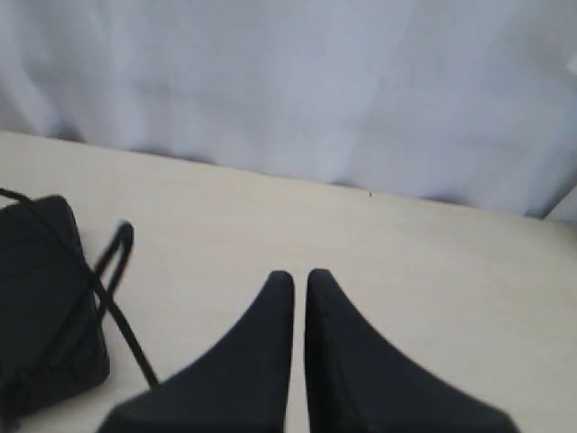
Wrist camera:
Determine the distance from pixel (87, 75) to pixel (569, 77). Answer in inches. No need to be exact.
23 in
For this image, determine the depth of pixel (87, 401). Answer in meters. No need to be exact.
0.43 m
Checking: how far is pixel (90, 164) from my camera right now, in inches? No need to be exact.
26 in
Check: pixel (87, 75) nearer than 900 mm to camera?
yes
